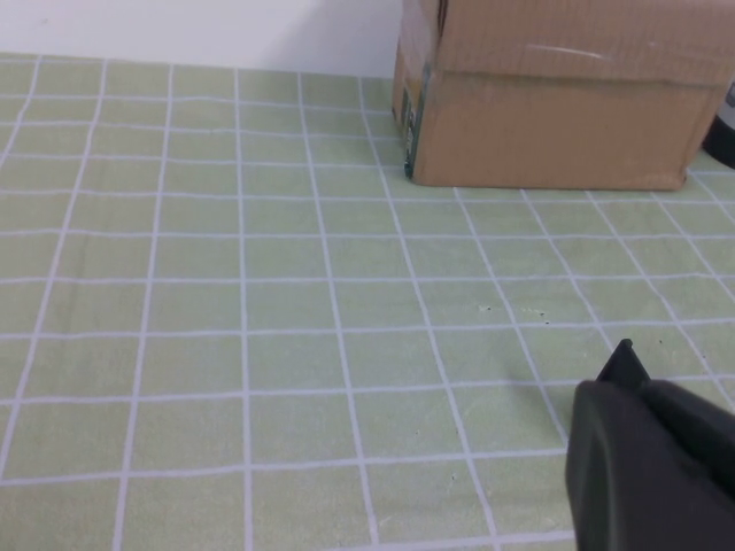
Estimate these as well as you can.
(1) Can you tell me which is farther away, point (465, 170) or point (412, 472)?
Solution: point (465, 170)
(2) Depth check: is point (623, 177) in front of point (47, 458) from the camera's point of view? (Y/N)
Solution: N
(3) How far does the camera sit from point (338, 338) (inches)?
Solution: 14 inches
